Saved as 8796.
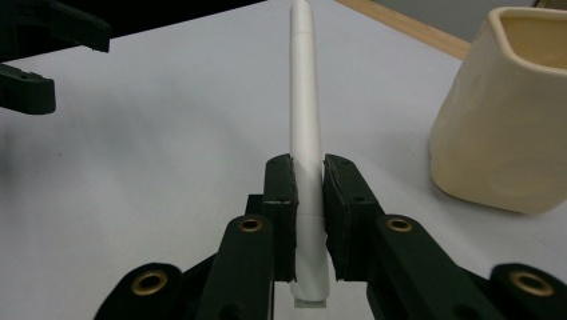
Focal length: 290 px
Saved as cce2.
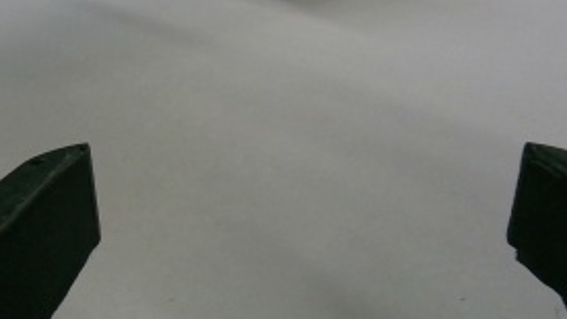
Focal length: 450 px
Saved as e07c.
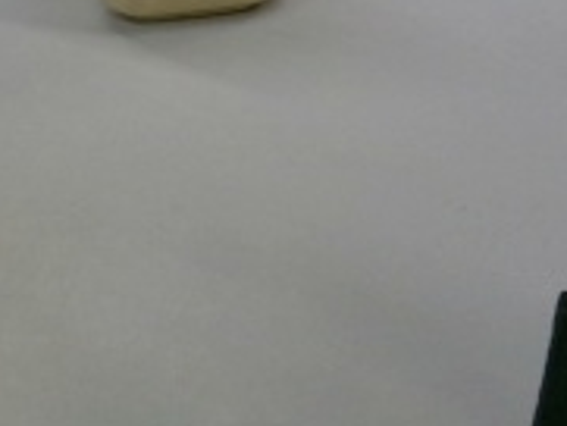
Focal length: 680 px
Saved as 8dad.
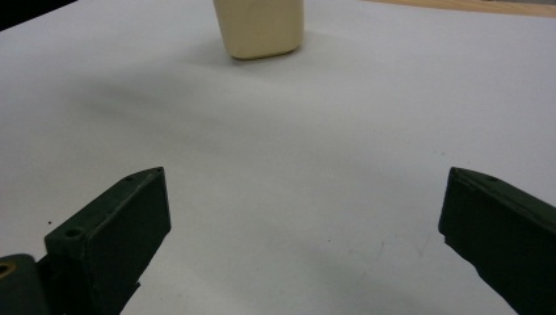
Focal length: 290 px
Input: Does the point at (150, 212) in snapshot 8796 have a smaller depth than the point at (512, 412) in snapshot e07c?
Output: no
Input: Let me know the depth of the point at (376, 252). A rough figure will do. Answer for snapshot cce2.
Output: 164 millimetres
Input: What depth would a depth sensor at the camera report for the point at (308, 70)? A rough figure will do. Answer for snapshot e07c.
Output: 269 millimetres
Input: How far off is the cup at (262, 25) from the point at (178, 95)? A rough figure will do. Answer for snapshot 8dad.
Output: 101 millimetres
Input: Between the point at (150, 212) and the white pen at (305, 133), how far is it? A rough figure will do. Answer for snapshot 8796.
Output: 163 millimetres
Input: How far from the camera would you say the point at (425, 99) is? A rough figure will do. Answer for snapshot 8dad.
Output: 223 millimetres
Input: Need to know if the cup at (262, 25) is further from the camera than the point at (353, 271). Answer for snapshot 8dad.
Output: yes
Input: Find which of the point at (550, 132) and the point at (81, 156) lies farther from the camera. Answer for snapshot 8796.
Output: the point at (81, 156)
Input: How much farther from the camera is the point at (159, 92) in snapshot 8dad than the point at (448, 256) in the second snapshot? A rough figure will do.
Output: 111 millimetres
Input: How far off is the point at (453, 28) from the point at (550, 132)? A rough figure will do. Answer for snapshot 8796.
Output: 1456 millimetres
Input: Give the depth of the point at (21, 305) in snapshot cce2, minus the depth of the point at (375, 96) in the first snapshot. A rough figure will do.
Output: -237 millimetres
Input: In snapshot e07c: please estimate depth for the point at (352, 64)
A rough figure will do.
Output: 273 millimetres
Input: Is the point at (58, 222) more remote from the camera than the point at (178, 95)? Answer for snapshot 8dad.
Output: no
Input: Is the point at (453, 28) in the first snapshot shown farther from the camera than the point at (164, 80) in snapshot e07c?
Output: yes
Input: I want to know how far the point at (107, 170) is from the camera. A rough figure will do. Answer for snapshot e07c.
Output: 221 millimetres
